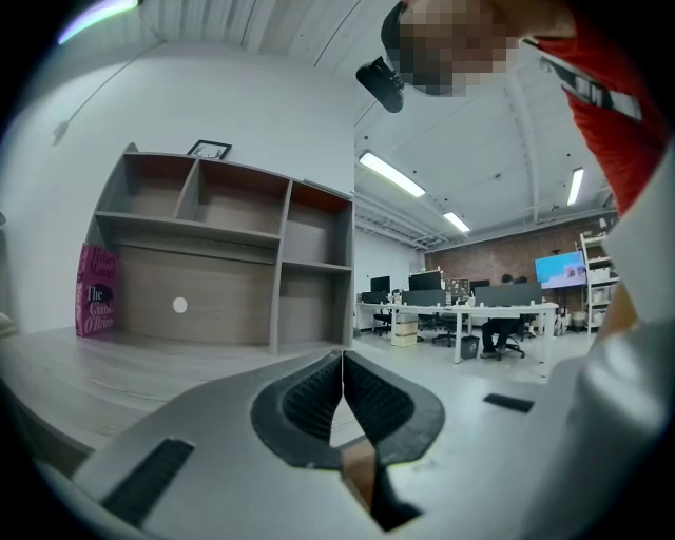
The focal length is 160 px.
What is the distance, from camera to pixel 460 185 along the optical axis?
2233mm

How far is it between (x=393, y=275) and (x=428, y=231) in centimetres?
157.0

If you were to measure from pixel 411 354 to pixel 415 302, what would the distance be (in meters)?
0.870

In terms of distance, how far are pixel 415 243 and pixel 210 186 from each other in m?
4.815

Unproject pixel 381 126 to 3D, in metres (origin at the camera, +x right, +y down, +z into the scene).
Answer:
(0.518, -1.749, 1.489)

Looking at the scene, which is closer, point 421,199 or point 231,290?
point 231,290

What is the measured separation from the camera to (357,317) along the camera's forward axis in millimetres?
3576

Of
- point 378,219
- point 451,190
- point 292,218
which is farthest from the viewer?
point 378,219

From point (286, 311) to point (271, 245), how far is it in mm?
237

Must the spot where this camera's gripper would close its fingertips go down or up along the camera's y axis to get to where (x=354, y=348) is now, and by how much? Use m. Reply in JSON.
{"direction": "down", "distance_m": 0.211}

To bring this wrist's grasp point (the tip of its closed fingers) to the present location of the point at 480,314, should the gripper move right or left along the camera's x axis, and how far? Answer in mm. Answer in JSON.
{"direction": "right", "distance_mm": 1667}

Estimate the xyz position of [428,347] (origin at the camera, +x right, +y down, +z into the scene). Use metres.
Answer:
(1.654, 1.411, 2.517)

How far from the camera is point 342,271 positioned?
57.2 cm

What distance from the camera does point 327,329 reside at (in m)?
0.614

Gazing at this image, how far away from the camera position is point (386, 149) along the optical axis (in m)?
1.831

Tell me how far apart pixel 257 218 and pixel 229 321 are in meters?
0.367

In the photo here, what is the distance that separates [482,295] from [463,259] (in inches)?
126.59

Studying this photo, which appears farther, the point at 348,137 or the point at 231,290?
the point at 348,137

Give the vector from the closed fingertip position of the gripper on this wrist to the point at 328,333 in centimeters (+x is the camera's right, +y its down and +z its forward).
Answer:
(-4.7, 20.1, 50.3)

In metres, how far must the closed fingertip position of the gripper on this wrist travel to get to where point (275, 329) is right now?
0.359

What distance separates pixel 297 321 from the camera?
0.559m

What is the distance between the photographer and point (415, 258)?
4.832 metres

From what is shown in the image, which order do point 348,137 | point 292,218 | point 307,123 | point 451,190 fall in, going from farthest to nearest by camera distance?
point 451,190 → point 348,137 → point 307,123 → point 292,218

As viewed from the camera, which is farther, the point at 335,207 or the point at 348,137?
the point at 348,137

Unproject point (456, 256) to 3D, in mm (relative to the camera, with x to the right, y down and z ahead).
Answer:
(3568, -420, 4166)

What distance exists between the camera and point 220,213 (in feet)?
1.511

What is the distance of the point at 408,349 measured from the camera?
8.217 feet
